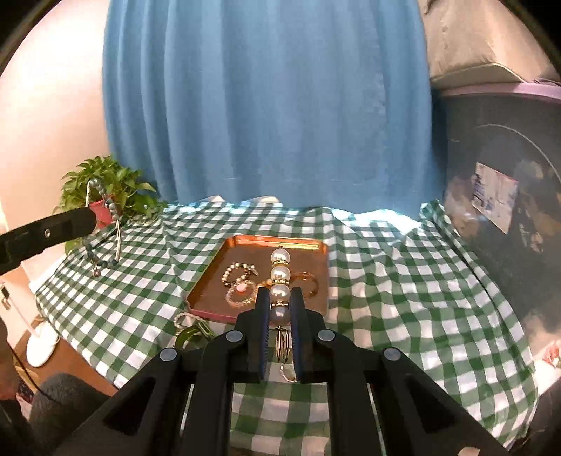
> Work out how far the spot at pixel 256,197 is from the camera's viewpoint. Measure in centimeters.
75.3 centimeters
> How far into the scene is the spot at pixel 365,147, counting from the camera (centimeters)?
51.0 centimeters
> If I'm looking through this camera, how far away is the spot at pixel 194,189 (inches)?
29.4 inches
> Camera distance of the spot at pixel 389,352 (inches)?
2.5 inches
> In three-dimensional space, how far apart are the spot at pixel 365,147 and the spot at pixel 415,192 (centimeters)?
19.2 centimeters
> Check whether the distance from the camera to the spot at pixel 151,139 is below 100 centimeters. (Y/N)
Y
